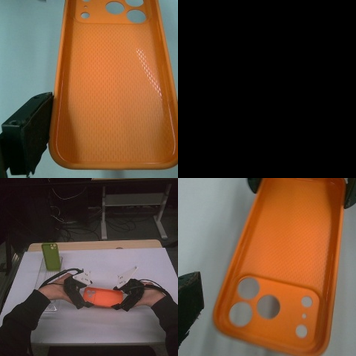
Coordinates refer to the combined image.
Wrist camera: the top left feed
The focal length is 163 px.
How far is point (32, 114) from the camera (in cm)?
6.7
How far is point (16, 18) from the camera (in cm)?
23.3
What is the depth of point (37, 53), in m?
0.21
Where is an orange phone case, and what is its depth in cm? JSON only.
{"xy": [116, 92], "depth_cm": 9.8}
